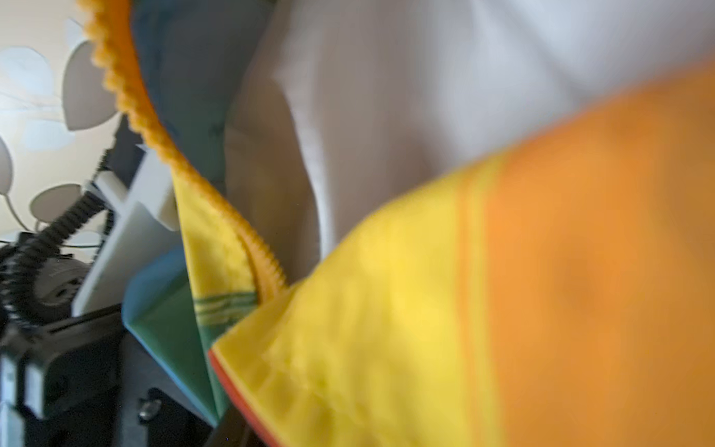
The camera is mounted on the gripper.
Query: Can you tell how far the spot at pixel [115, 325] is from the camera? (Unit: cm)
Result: 13.7 cm.
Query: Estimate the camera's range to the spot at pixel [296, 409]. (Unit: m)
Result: 0.072 m.
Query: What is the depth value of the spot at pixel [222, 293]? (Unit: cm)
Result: 9.2 cm.
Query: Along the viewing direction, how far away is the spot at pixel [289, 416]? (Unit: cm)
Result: 7.3 cm.
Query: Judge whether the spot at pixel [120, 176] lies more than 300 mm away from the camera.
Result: No.
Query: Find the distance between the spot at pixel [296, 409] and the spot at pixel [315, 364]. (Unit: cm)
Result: 0.8 cm.
